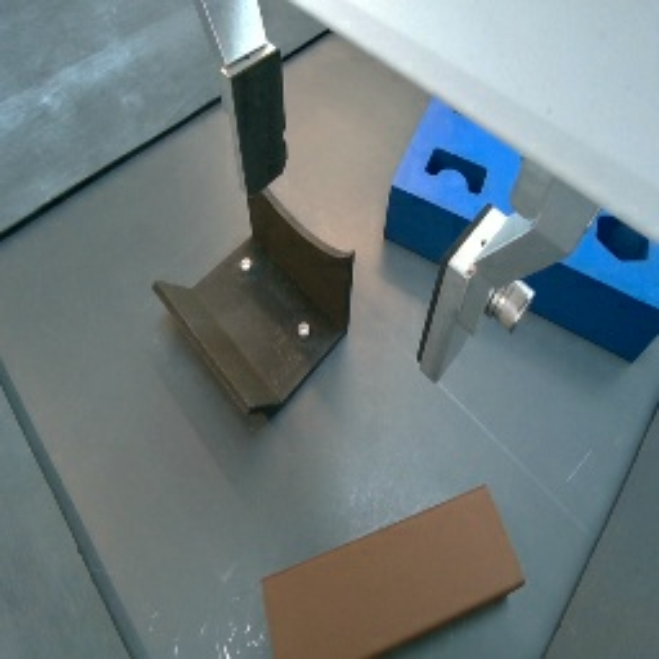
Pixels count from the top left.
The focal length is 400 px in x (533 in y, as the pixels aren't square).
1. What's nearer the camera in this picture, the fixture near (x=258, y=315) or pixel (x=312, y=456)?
Pixel (x=312, y=456).
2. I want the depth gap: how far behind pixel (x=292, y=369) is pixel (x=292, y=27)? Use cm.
21.0 cm.
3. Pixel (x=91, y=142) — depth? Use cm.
41.9 cm.
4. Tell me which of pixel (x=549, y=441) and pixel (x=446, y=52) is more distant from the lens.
Pixel (x=549, y=441).
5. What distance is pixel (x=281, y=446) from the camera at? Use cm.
30.1 cm.
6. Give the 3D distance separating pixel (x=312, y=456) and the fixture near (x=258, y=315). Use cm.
10.4 cm.
